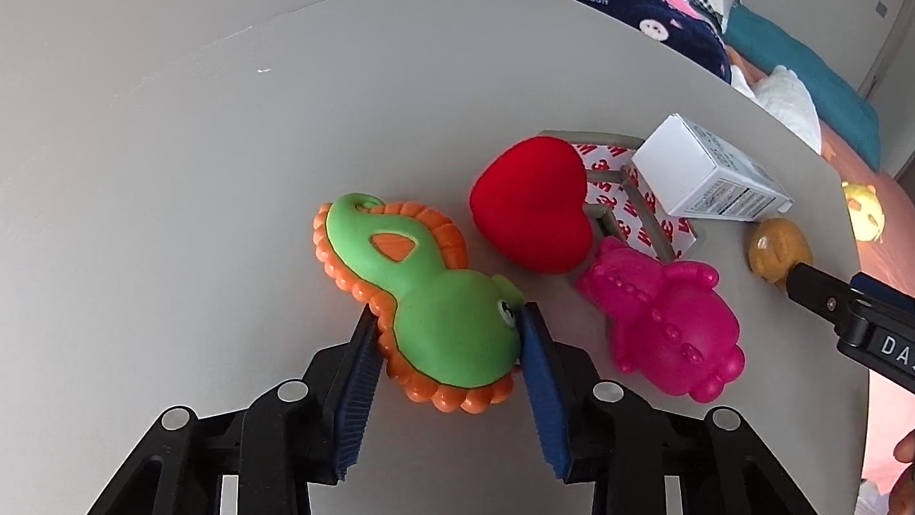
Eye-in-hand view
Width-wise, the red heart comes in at 4.0 cm.
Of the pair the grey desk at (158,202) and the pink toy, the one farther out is the grey desk.
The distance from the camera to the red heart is 13.1 cm.
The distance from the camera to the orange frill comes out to 9.6 cm.
